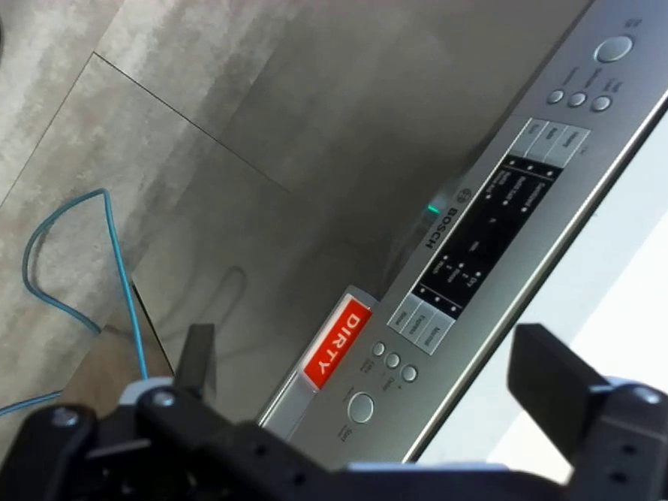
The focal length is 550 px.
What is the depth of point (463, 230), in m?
0.394
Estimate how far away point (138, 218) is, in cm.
102.5
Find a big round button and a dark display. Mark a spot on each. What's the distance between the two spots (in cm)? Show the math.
Big round button: pixel (613, 49), depth ≈ 37.0 cm
Dark display: pixel (500, 211), depth ≈ 38.0 cm
Offset in the image plane ≈ 12.9 cm
Depth offset = 38.0 - 37.0 = 1.0 cm
Straight-line distance = sqrt(offset in the image plane^2 + depth offset^2) = sqrt(12.9^2 + 1.0^2) = 12.9 cm
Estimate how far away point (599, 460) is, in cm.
8.9
